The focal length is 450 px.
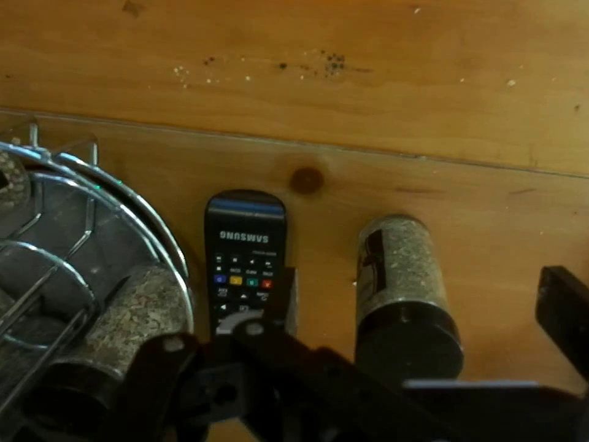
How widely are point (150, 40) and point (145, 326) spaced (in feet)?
0.44

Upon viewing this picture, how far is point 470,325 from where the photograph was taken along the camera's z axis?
0.27 meters

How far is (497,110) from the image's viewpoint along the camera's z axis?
209 mm

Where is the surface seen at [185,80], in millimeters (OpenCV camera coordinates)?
(-51, -67, 221)

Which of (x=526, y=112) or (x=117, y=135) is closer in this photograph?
(x=526, y=112)

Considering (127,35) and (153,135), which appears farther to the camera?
(153,135)

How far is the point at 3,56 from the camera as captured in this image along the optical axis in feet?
0.75

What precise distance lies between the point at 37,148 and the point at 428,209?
19.9cm

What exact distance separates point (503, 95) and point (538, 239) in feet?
0.28

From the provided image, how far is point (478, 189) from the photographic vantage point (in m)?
0.23

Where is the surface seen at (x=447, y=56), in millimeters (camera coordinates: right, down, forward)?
(70, -75, 201)

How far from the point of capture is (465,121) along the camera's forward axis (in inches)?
8.40

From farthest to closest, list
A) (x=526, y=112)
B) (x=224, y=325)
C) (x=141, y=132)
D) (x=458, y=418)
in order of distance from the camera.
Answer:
(x=224, y=325) > (x=141, y=132) > (x=526, y=112) > (x=458, y=418)

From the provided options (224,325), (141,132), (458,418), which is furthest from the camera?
(224,325)

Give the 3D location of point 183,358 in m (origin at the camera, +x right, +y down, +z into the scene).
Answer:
(-0.025, 0.031, 0.104)

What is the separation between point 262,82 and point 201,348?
0.14 meters

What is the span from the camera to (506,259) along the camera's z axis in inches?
9.70

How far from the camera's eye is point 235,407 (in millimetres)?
116

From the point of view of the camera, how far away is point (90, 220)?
26.1cm

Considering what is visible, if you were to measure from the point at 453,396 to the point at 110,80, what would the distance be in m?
0.21

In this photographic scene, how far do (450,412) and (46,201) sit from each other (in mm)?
246

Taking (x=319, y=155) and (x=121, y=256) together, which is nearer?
(x=319, y=155)

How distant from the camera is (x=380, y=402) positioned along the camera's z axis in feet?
0.26
